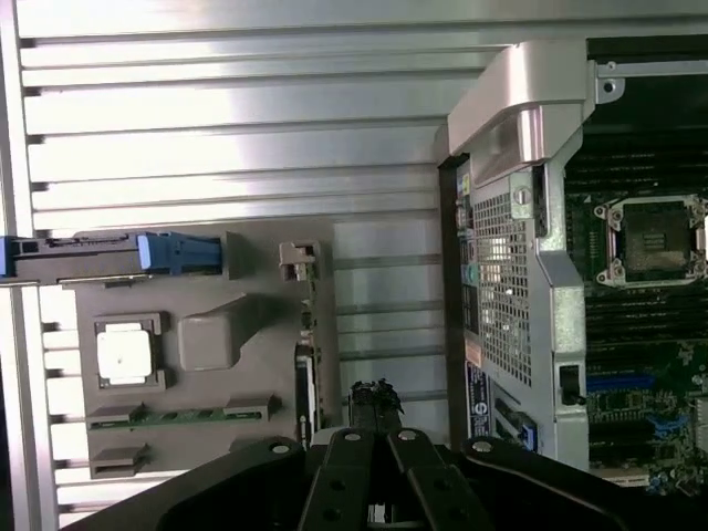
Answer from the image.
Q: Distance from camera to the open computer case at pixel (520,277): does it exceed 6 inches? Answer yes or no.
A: yes
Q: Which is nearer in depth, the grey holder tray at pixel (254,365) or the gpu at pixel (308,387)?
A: the gpu
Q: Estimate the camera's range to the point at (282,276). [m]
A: 0.333 meters
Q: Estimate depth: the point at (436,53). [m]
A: 0.368 meters
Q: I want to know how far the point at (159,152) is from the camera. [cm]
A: 36.8 centimeters
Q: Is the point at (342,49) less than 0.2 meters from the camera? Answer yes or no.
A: no
